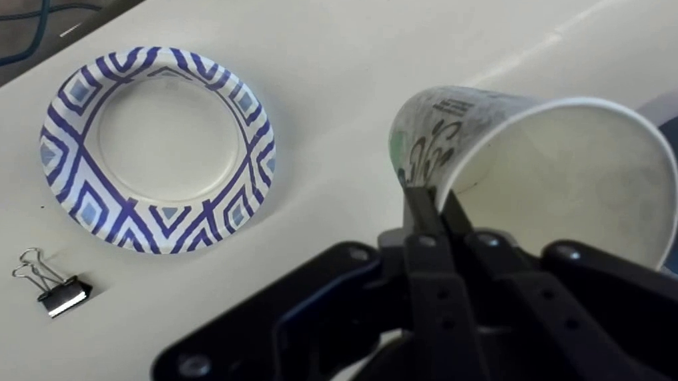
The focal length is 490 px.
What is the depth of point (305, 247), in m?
0.432
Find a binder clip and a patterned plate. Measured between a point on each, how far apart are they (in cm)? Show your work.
Binder clip: pixel (65, 294), depth: about 38.5 cm
Patterned plate: pixel (157, 137), depth: about 36.5 cm
Difference across the image: about 14.6 cm
Depth difference = 38.5 - 36.5 = 2.0 cm
Total distance = sqrt(difference across the image^2 + depth difference^2) = sqrt(14.6^2 + 2.0^2) = 14.7 cm
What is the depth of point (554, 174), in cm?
22.7
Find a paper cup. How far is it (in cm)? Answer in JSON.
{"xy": [558, 171], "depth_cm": 22.4}
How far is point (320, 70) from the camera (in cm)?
37.5
